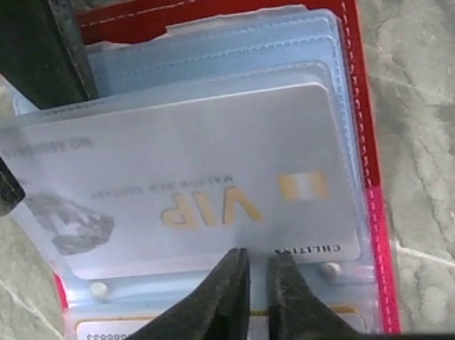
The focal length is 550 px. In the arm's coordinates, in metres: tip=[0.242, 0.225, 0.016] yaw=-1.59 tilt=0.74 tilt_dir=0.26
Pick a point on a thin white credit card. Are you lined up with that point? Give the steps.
Thin white credit card: pixel (150, 190)
Going straight down, the gripper lands at: (268, 255)
Gap right in the picture ~ -0.026 m
Gap up in the picture ~ 0.019 m
Picture right, in the arm's axes = (cos(yaw), sin(yaw)) = (cos(-1.59), sin(-1.59)) = (-0.019, -1.000)
Picture up, in the arm's axes = (-sin(yaw), cos(yaw)) = (1.000, -0.019)
Move = gap right * picture right + gap up * picture up = -0.026 * (-0.019, -1.000) + 0.019 * (1.000, -0.019) = (0.019, 0.026) m
Goal = tip + move = (0.242, 0.225) + (0.019, 0.026) = (0.261, 0.251) m
Distance to move = sqrt(0.019**2 + 0.026**2) = 0.032 m
Lined up (within 0.02 m)? 0.032 >= 0.02, so no
